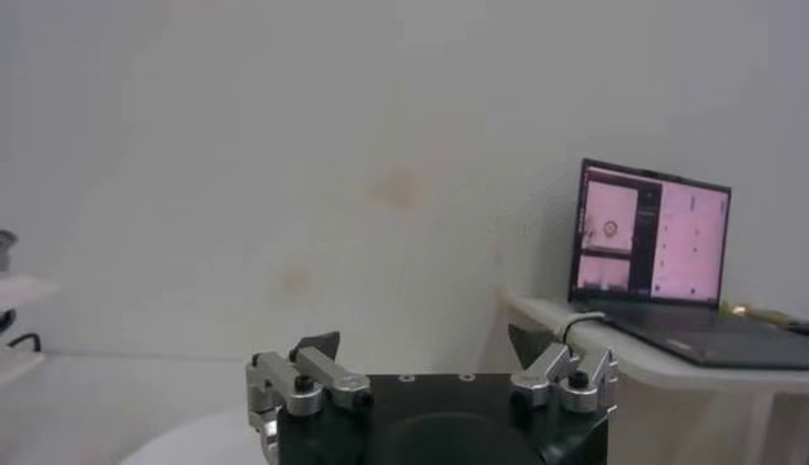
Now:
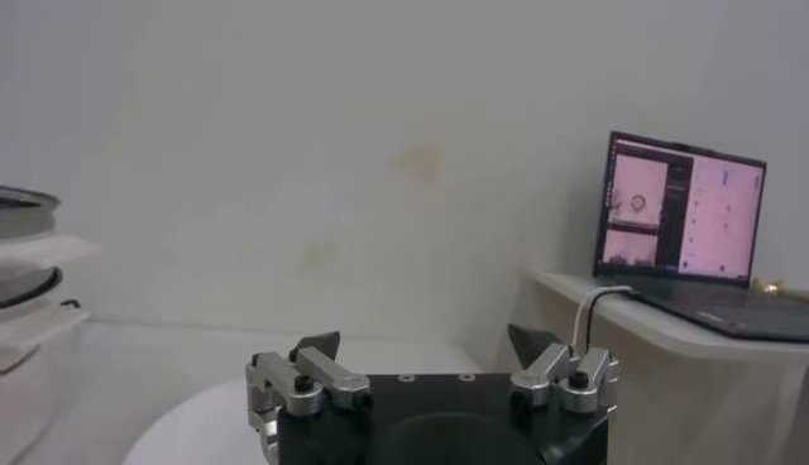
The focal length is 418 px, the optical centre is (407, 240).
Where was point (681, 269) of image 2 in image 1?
[654, 293]
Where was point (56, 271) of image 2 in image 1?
[8, 314]
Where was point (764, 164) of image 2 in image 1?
[728, 190]
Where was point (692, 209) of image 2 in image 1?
[662, 233]
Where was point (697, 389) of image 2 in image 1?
[672, 411]
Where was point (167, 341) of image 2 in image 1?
[134, 375]
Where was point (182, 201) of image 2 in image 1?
[153, 229]
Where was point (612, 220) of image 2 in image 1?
[585, 246]
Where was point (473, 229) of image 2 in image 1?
[449, 254]
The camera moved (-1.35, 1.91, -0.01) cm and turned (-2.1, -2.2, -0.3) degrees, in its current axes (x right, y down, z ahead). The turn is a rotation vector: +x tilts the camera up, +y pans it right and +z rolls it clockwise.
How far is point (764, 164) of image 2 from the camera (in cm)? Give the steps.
In image 1: (728, 190)
Lens distortion: small
Corrected for the turn = (728, 190) rotated by (2.1, 2.2, 0.3) degrees = (756, 174)
Shift in y = 174 − 164 = 10 px
Pixels from centre = 174 − 240 = -66 px
Depth = (focal length × move down − pixels from centre × move ahead) ÷ shift = (418 × 1.91 − (-66) × (-0.01)) ÷ 10 = (798.38 − 0.66) ÷ 10 = 797.72 ÷ 10 = 79.8 cm
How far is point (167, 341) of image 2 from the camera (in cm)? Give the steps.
In image 1: (134, 375)
Lens distortion: small
Corrected for the turn = (134, 375) rotated by (2.1, 2.2, 0.3) degrees = (158, 354)
Shift in y = 354 − 341 = 13 px
Pixels from centre = 354 − 240 = 114 px
Depth = (focal length × move down − pixels from centre × move ahead) ÷ shift = (418 × 1.91 − 114 × (-0.01)) ÷ 13 = (798.38 − (-1.14)) ÷ 13 = 799.52 ÷ 13 = 61.5 cm
